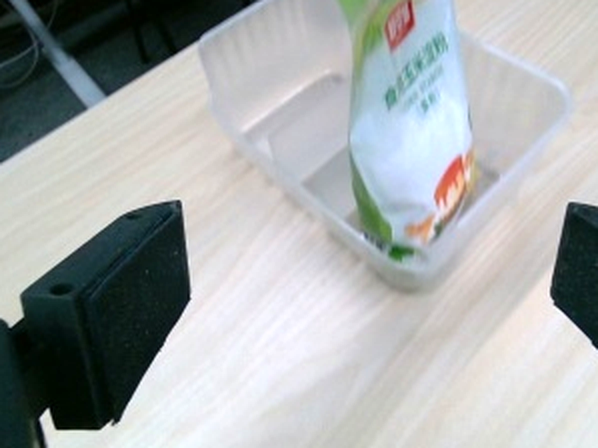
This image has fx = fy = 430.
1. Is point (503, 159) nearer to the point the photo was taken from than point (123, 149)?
yes
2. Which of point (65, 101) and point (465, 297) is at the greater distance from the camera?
point (65, 101)
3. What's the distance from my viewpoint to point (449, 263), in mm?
around 291 millimeters
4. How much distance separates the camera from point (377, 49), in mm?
around 205 millimeters
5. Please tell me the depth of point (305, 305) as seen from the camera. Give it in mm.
around 296 millimeters
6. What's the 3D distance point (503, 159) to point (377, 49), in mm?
around 159 millimeters
